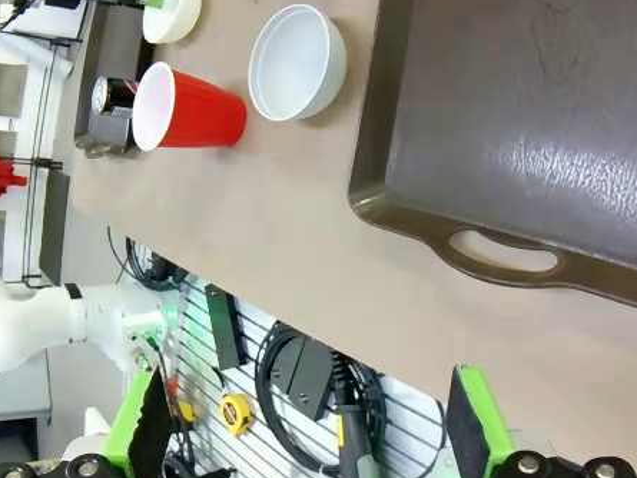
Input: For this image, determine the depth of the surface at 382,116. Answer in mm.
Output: Along the camera's viewing axis, the surface at 382,116 is 430mm out.
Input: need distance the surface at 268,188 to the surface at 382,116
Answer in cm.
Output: The surface at 382,116 lies at a distance from the surface at 268,188 of about 17.4cm.
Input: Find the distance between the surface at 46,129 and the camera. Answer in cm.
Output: From the lens, the surface at 46,129 is about 384.3cm away.
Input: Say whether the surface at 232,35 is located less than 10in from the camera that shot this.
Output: No
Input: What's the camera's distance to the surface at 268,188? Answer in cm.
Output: In camera coordinates, the surface at 268,188 has a depth of 55.7cm.
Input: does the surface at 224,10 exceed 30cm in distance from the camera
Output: Yes
